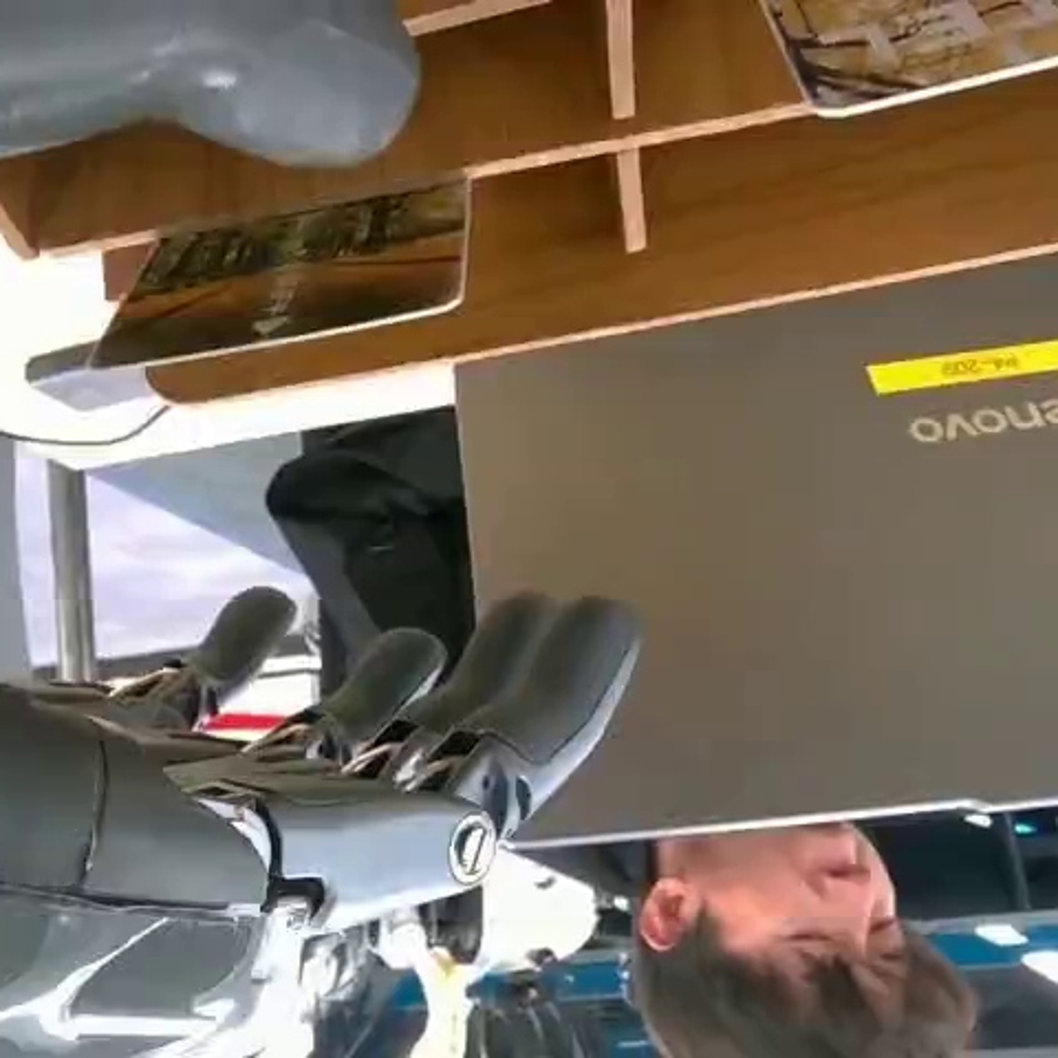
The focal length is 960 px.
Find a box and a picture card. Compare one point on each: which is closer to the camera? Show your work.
Box: pixel (887, 199), depth ≈ 16.3 cm
Picture card: pixel (294, 265), depth ≈ 14.2 cm
Depths: 14.2 < 16.3
Answer: picture card
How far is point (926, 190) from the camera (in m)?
0.162
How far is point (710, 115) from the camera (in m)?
0.142
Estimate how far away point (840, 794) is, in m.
0.254
